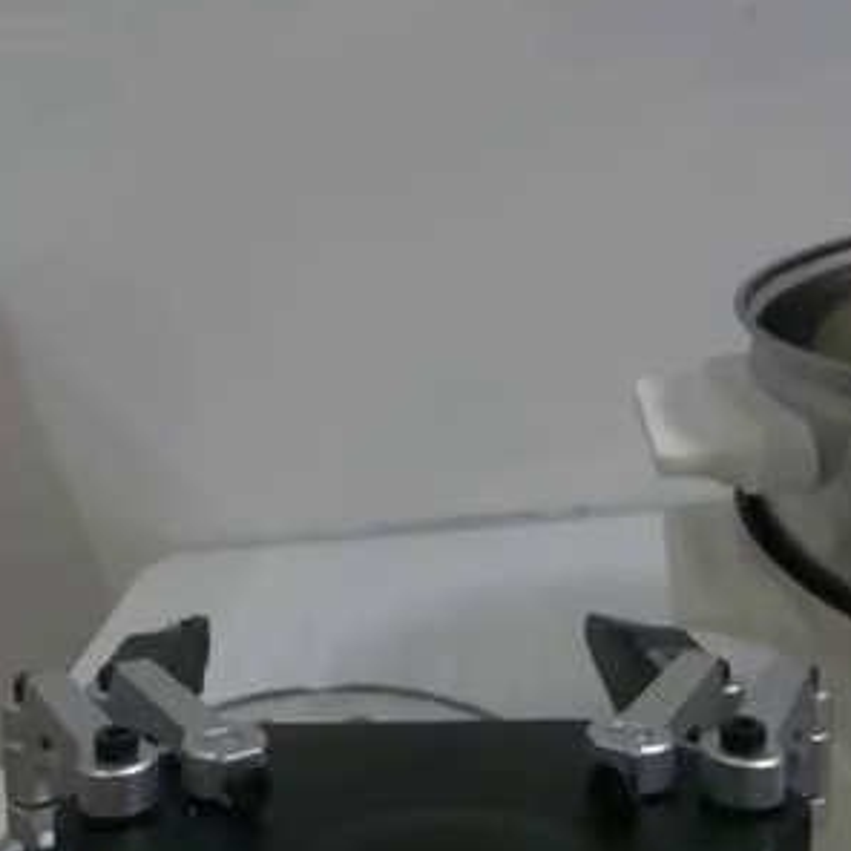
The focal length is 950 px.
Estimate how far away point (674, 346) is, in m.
0.644
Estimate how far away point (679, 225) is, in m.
0.619
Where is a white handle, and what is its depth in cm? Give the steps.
Location: (728, 438)
Edge pixels: (655, 453), (796, 414)
Span in pixels = sqrt((796 - 655)^2 + (453 - 414)^2) = 146 px
True span: about 4.2 cm
Distance from the camera = focal length * true span / span in pixels = 950 * 4.2 / 146 = 27.3 cm
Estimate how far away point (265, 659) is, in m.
0.571
